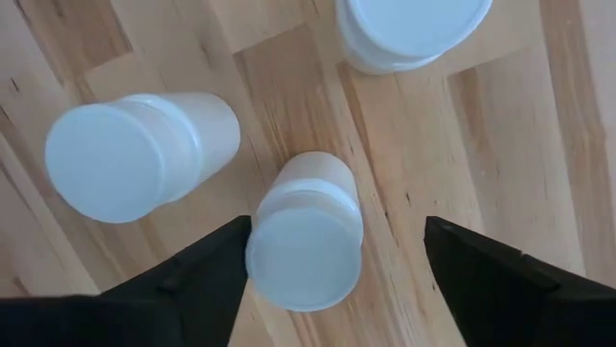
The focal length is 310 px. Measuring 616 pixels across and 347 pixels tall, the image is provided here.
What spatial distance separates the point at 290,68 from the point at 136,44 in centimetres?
7.5

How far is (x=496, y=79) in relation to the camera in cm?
14.2

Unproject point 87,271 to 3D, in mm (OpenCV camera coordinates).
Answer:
(-134, 57, 183)

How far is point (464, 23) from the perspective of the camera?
0.073 m

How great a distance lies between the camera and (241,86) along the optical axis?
0.150 m

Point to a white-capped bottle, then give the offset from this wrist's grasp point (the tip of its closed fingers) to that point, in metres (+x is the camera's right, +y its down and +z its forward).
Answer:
(306, 231), offset (-0.012, -0.002, -0.019)

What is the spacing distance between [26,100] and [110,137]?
118 millimetres

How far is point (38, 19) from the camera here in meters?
0.147

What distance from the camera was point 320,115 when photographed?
0.151m

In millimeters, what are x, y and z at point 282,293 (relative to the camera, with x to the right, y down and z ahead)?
(-9, 36, 96)

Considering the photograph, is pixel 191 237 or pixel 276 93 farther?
pixel 191 237

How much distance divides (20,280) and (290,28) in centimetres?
21.7

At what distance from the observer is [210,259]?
0.239ft

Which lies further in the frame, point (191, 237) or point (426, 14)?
point (191, 237)

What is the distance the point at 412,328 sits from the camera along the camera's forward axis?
0.180 metres

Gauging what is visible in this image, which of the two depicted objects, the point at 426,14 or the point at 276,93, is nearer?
the point at 426,14

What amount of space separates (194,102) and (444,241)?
0.102m

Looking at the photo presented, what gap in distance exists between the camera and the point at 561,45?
136 mm
